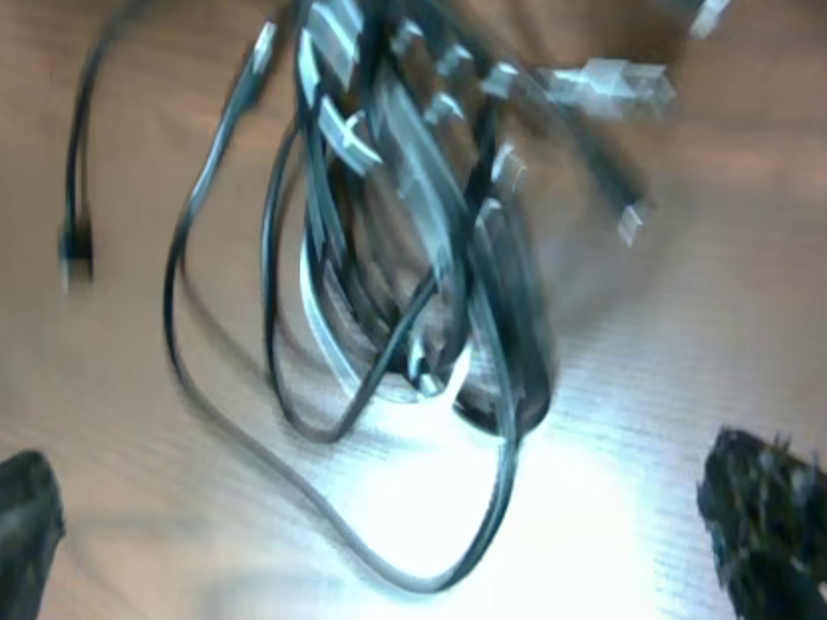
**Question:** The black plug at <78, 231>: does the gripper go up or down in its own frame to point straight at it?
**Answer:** down

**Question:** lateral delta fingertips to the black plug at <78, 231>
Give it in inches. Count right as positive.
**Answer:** -5.7

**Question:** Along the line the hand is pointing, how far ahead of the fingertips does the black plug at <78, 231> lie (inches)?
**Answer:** 9.0

